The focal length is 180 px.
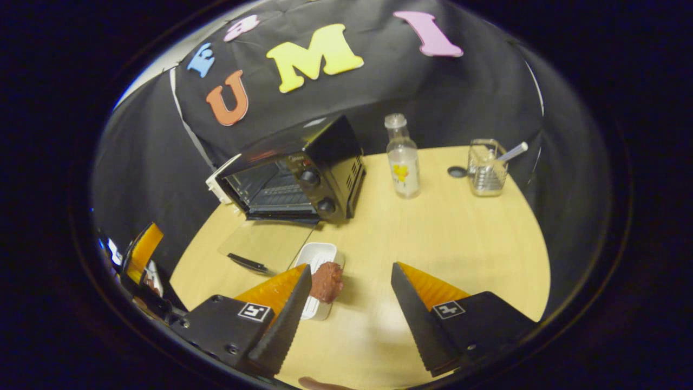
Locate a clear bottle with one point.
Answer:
(403,160)

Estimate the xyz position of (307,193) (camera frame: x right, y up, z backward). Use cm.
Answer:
(-7.8, 1.2, -33.2)

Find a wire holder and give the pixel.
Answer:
(488, 168)

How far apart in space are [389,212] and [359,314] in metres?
0.24

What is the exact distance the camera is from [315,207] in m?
0.36

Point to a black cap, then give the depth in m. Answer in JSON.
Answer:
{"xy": [457, 171], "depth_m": 0.390}

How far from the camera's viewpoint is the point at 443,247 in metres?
0.25

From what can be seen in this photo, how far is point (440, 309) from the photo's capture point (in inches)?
2.48

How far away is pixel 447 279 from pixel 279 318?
24.4cm

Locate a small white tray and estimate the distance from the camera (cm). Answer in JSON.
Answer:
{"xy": [316, 254], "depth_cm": 31.2}

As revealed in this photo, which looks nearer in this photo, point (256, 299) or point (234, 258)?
point (256, 299)

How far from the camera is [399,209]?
1.182 ft

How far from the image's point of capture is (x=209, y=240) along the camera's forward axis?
52.6cm

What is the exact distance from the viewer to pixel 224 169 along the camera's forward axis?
1.341 ft

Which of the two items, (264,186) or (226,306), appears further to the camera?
(264,186)

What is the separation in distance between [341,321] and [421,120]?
657 mm

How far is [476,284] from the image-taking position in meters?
0.17

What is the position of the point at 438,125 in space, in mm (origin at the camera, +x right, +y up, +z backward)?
(319, 289, -500)

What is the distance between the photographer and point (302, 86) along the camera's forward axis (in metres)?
0.51

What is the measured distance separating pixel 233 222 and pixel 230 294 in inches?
14.23

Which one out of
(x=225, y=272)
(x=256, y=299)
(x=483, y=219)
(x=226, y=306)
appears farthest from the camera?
(x=225, y=272)
